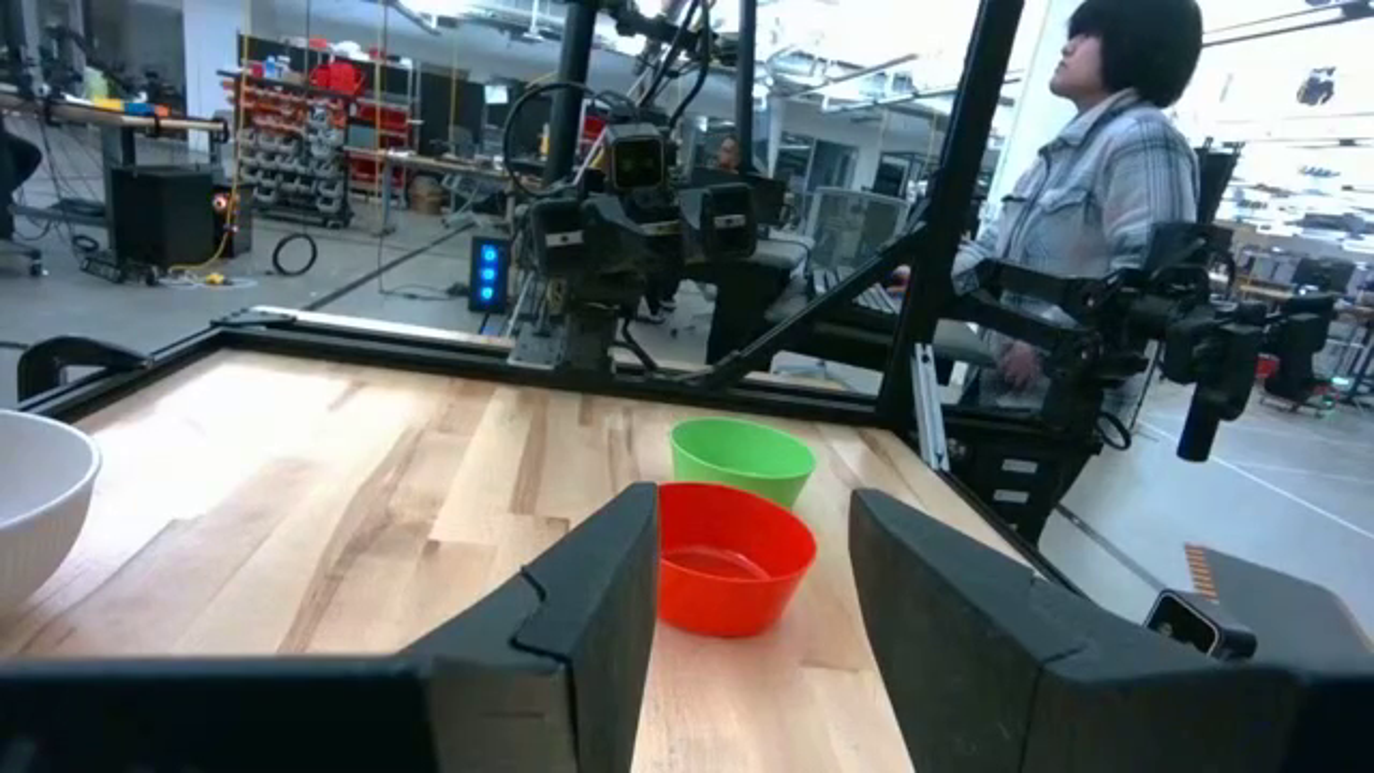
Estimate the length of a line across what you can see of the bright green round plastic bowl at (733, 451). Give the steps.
Physical size ≈ 10.1 cm
Edges: (671, 440), (809, 474)
Apparent size = √((809 − 671)² + (474 − 440)²) = 142 px
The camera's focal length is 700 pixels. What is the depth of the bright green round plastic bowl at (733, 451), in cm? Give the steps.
Depth = focal length × physical size ÷ apparent size = 700 × 10.1 ÷ 142 = 49.8 cm
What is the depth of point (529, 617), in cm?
6.5
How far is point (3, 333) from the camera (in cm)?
215.7
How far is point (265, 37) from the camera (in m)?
3.59
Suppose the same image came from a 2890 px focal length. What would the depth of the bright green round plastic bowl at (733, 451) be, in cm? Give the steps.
Depth = focal length × physical size ÷ apparent size = 2890 × 10.1 ÷ 142 = 205.6 cm
